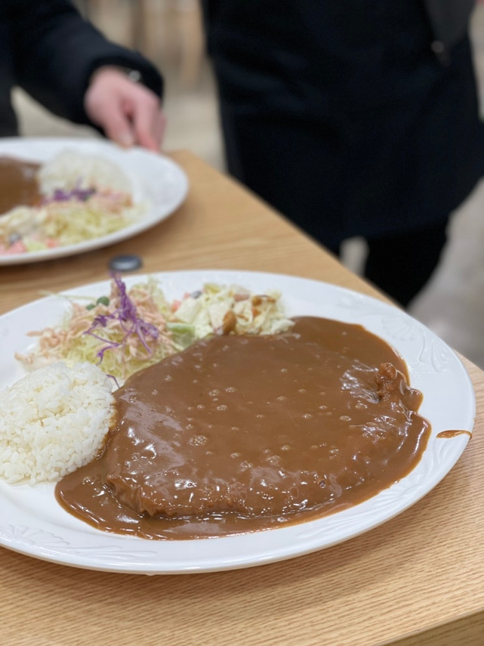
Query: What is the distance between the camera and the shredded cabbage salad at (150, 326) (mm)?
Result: Around 743 mm.
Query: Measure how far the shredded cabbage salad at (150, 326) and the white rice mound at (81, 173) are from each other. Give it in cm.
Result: Around 29.3 cm.
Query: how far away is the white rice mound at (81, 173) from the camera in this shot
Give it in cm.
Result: Around 98.9 cm.
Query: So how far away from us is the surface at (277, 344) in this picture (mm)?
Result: Around 721 mm.
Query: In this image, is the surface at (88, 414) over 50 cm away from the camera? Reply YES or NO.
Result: YES.
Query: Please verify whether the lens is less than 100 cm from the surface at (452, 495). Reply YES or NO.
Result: YES.
